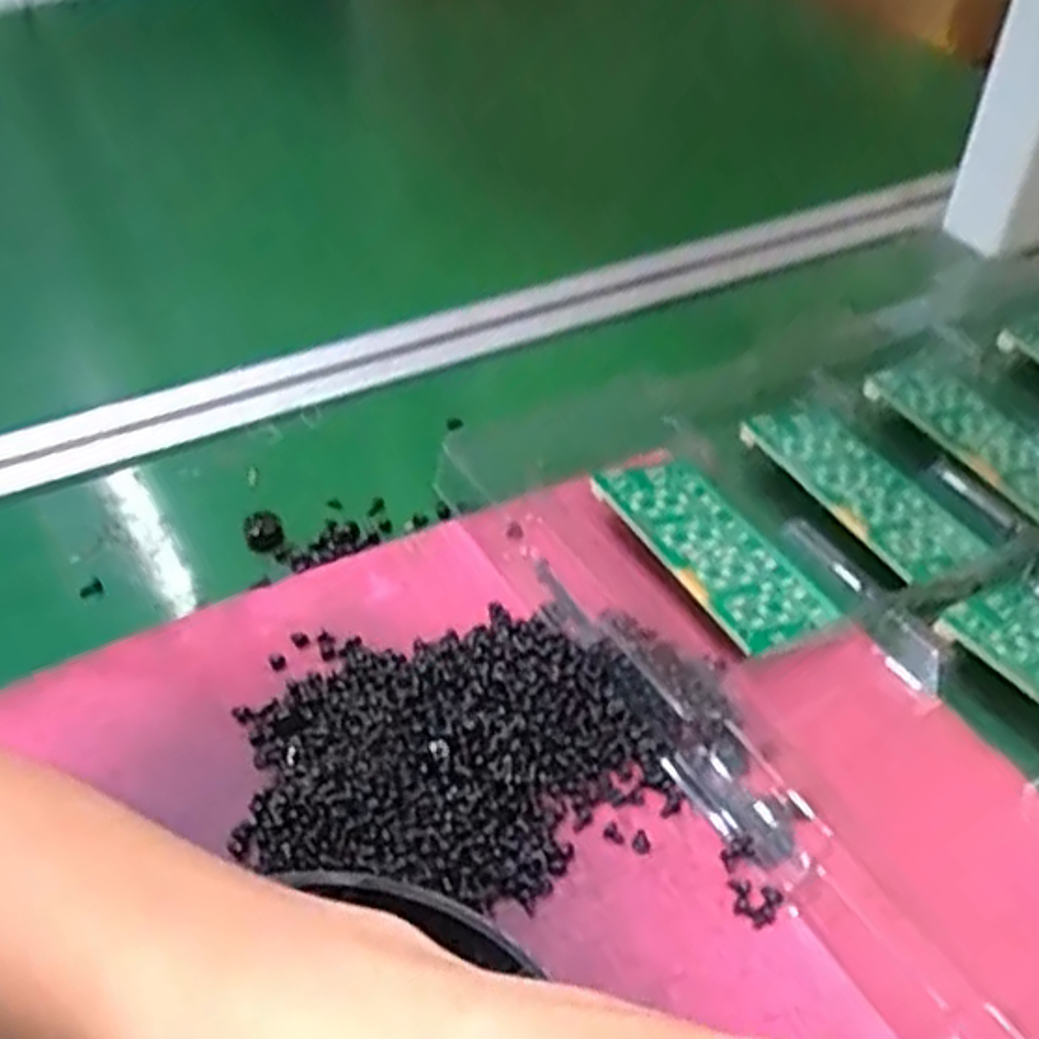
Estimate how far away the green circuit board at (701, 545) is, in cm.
39.0
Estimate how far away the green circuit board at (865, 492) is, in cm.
41.2
